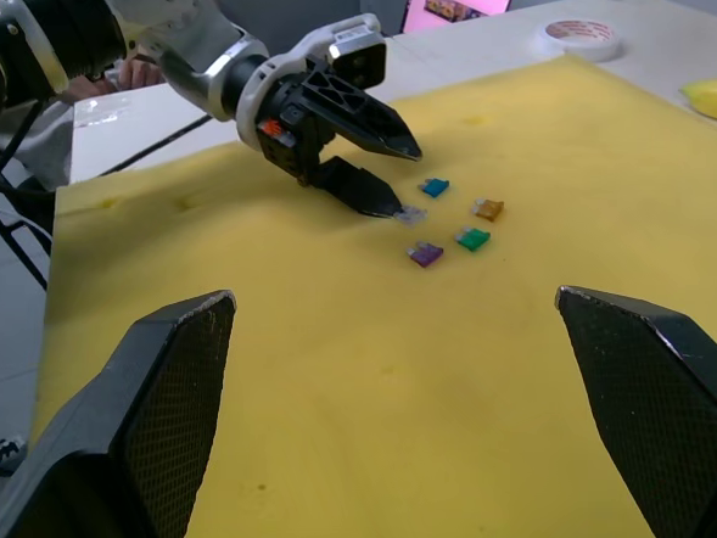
Is point (425, 5) nearer the camera than point (119, 185) is? no
If I drew a straight line from point (77, 40) to point (619, 377), how long would it be? 32.4 cm
Check whether the distance from the camera to point (184, 461) is below 20 cm. yes
50 cm — is point (77, 40) closer than that to the camera? yes
From where this photo was taken, how far away is point (217, 340)? 9.3 cm
Estimate the distance between the camera and point (314, 151). 32.0 cm
